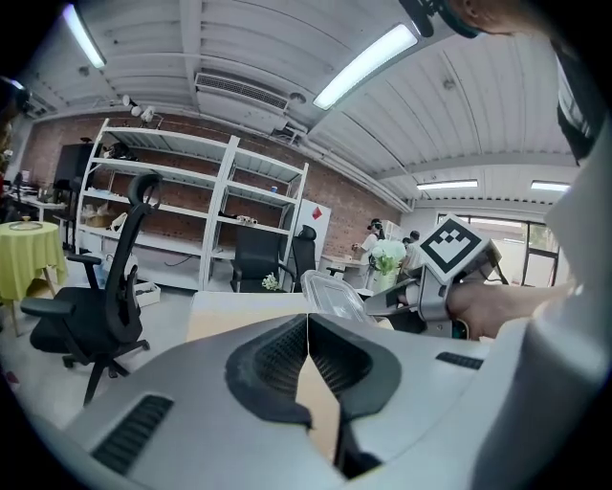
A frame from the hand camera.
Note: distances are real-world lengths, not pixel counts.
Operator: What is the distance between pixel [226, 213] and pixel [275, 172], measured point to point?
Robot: roughly 0.97 meters
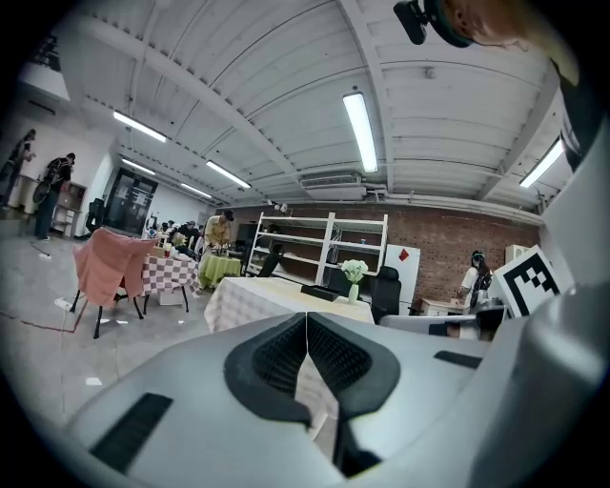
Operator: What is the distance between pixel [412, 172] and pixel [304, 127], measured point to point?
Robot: roughly 1.99 meters
